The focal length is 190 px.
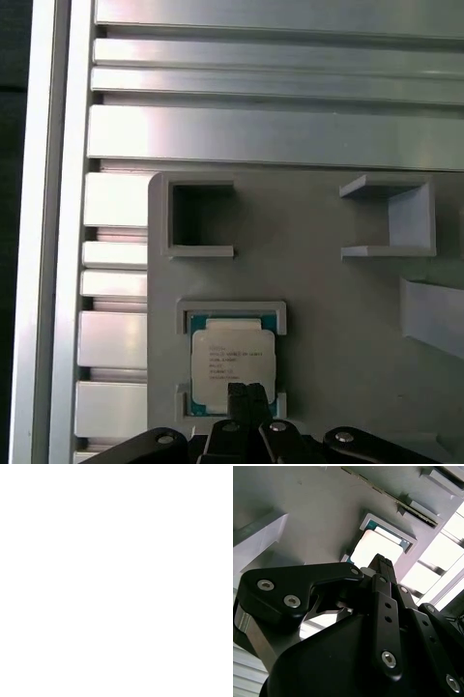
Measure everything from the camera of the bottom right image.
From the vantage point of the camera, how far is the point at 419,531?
18.8cm

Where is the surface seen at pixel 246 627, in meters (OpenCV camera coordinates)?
(-0.042, 0.019, 0.082)

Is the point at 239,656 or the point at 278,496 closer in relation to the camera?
the point at 278,496

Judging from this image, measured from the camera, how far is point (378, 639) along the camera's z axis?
0.071 m

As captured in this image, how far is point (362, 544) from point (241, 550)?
10.2cm

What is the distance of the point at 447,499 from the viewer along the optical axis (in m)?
0.170

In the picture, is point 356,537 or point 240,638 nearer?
point 240,638

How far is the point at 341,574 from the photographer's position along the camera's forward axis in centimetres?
10.9

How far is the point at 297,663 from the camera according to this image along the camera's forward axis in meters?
0.058

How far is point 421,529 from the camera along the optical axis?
187 millimetres

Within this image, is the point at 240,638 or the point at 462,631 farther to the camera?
the point at 462,631

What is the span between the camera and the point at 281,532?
200 mm

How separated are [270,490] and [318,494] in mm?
45

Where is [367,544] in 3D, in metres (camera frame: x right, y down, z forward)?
(0.018, -0.036, 0.185)

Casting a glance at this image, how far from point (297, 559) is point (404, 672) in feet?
0.581

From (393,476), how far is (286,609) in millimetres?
152

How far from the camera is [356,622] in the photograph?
0.281 ft

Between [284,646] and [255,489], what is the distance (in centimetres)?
16.8

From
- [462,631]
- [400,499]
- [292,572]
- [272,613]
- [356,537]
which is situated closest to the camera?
[272,613]

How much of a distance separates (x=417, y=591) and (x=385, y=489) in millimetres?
130

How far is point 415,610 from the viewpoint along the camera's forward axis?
102mm

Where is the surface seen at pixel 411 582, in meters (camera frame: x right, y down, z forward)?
(0.077, 0.001, 0.229)

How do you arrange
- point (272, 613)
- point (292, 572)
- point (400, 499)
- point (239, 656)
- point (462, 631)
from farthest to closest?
point (462, 631) → point (239, 656) → point (400, 499) → point (292, 572) → point (272, 613)
